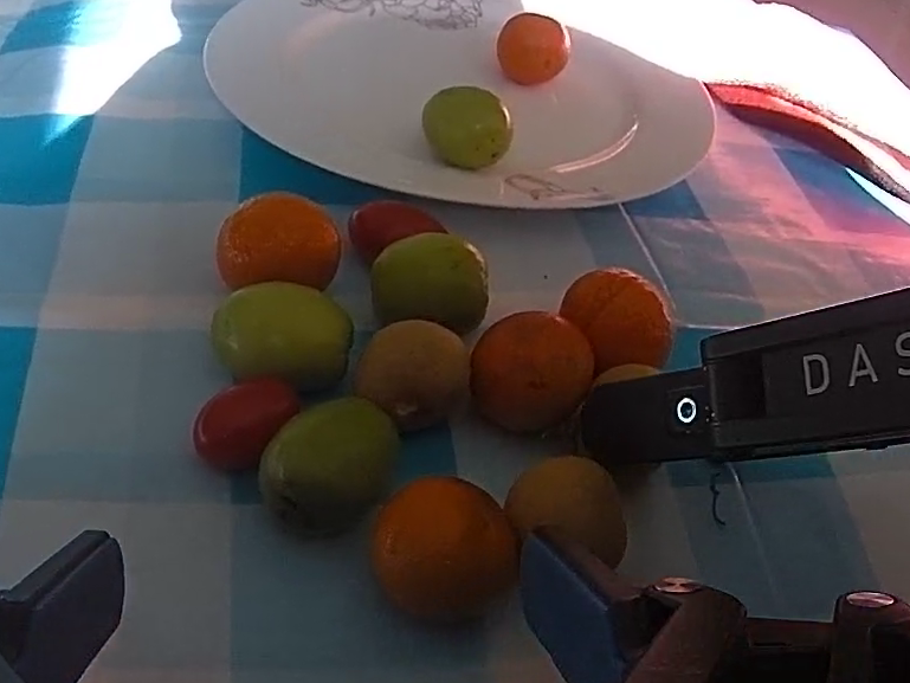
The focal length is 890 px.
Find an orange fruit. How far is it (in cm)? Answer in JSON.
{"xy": [441, 537], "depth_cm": 17.5}
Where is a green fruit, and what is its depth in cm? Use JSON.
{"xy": [329, 463], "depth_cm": 19.0}
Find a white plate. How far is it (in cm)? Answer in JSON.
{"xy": [329, 62], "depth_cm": 34.9}
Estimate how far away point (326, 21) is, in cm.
37.2
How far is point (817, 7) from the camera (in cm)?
138.7
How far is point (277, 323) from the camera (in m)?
0.218
